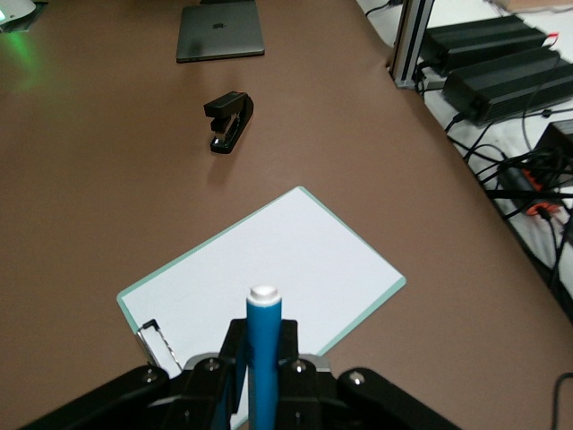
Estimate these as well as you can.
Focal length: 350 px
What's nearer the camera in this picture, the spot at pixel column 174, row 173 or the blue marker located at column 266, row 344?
the blue marker located at column 266, row 344
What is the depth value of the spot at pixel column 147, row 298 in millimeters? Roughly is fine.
438 mm
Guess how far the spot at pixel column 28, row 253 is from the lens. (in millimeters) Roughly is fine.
488 mm
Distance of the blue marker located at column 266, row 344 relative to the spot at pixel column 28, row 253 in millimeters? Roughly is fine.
499 mm
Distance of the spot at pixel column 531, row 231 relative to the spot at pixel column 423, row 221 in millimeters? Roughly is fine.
158 mm
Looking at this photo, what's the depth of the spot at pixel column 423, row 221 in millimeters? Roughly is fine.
510 mm
